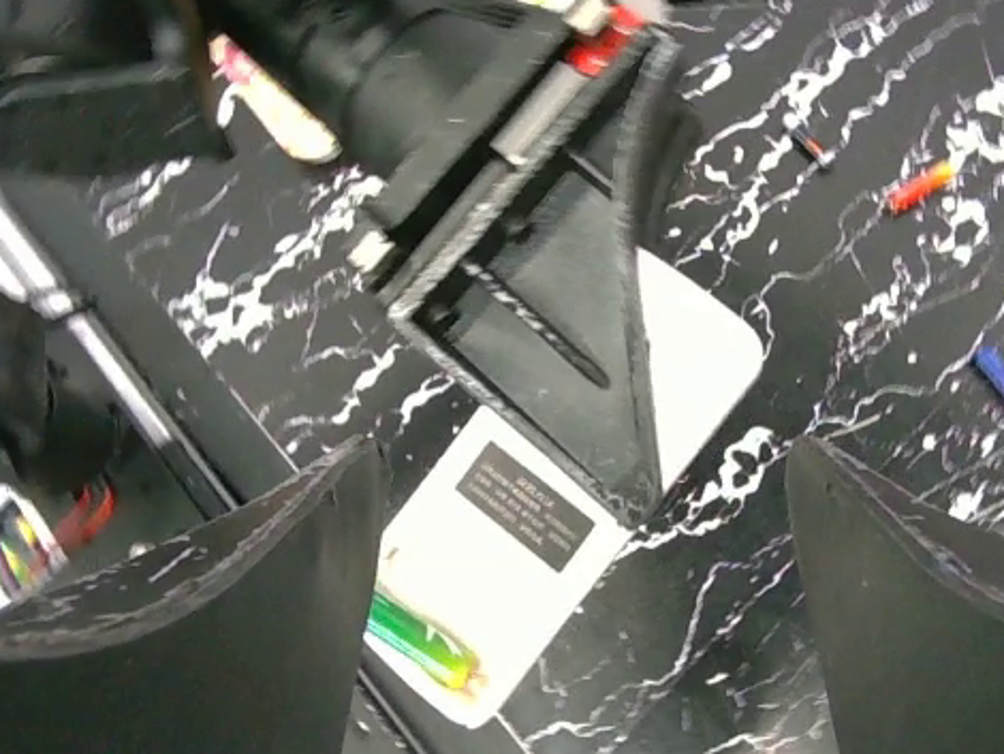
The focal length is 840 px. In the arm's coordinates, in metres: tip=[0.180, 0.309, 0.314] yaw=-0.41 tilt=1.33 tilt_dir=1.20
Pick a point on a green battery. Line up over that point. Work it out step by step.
Green battery: pixel (447, 661)
Going straight down, the gripper lands at: (691, 655)
Gap right in the image ≈ -0.053 m
Gap up in the image ≈ -0.024 m
Image right, in the arm's axes = (cos(yaw), sin(yaw)) = (cos(-0.41), sin(-0.41)) = (0.917, -0.399)
Image up, in the arm's axes = (-sin(yaw), cos(yaw)) = (0.399, 0.917)
Move = gap right × image right + gap up × image up = -0.053 × (0.917, -0.399) + (-0.024) × (0.399, 0.917) = (-0.058, -0.001) m
Goal = tip + move = (0.180, 0.309) + (-0.058, -0.001) = (0.122, 0.308) m
Length of the move = √((-0.058)² + (-0.001)²) = 0.058 m
Lined up before the move (within 0.02 m)? 0.058 ≥ 0.02, so no
